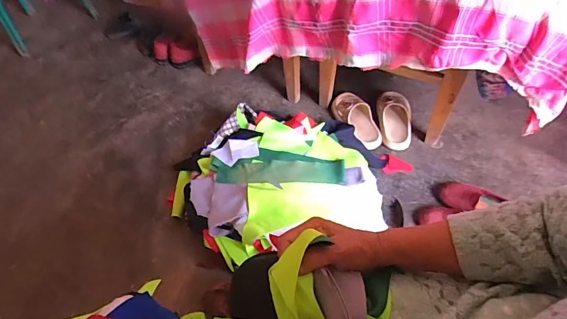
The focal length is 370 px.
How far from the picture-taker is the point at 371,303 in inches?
15.57

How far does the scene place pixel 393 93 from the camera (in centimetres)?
114.2

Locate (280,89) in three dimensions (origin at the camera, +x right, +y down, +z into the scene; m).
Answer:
(-0.011, -0.242, 1.284)

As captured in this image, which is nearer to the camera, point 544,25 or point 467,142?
point 544,25

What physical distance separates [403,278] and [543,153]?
868 mm

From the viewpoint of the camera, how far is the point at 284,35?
0.917 meters

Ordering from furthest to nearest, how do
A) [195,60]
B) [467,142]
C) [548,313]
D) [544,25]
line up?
[195,60], [467,142], [544,25], [548,313]

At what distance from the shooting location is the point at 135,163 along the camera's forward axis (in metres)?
1.104

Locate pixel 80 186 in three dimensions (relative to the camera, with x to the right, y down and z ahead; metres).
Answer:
(-0.590, 0.078, 1.077)

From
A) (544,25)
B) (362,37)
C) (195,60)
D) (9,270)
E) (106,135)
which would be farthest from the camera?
(195,60)

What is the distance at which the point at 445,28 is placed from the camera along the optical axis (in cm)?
66.1

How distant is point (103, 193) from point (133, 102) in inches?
14.04

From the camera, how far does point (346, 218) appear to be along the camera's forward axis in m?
0.895

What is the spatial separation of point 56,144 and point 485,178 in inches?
50.26

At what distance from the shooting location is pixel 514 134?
1.080m

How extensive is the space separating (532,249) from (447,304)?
102 mm

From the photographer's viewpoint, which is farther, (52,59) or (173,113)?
(52,59)

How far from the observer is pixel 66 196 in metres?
1.053

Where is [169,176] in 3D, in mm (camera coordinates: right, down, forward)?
(-330, 51, 1069)

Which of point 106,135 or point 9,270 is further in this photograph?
point 106,135

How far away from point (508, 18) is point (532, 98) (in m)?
0.177

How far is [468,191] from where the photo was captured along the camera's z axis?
3.101 feet

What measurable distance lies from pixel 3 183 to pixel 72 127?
253 mm
